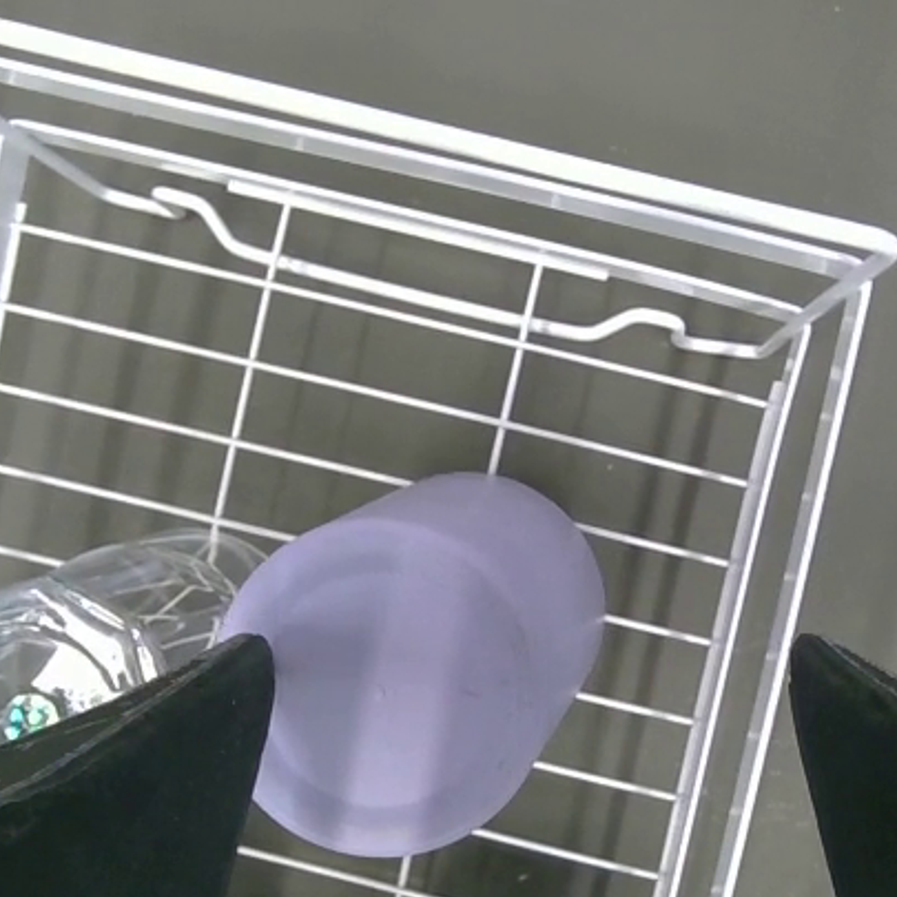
- Test item: indicate whether the lilac cup at pixel (430, 621) is located left or right of the gripper. Answer in a sentence.
- Pretty sure it's left.
- Am I to the right of the dish rack at pixel (258, 304), meaning I should slide left?
- yes
- how far forward along the tool axis is the dish rack at pixel (258, 304) relative to the finger tips
[meters] Tell me briefly.
- About 0.194 m, forward only.
